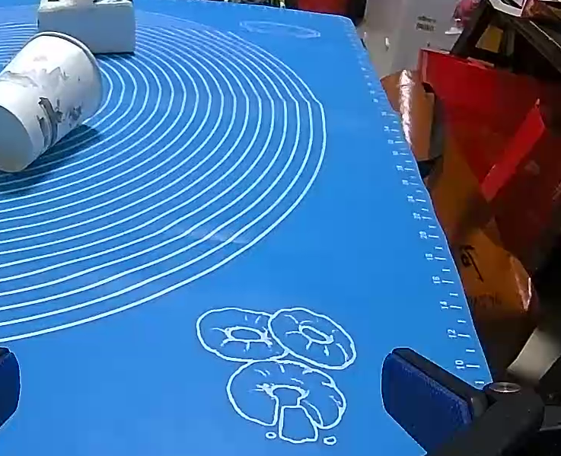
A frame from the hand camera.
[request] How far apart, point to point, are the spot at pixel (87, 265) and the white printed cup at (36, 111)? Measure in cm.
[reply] The distance from the spot at pixel (87, 265) to the white printed cup at (36, 111) is 10.4 cm.
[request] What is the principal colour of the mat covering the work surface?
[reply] The mat is blue.
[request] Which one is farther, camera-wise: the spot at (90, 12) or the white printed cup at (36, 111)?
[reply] Of the spot at (90, 12) and the white printed cup at (36, 111), the more distant from the viewpoint is the spot at (90, 12).
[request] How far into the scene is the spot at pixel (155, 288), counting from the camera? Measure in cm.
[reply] The distance from the camera to the spot at pixel (155, 288) is 26.1 cm.
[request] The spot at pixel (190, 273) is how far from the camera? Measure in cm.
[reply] The z-distance from the camera to the spot at pixel (190, 273) is 27.4 cm.
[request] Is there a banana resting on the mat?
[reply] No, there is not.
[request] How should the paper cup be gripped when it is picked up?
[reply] Gently, to avoid crushing it.
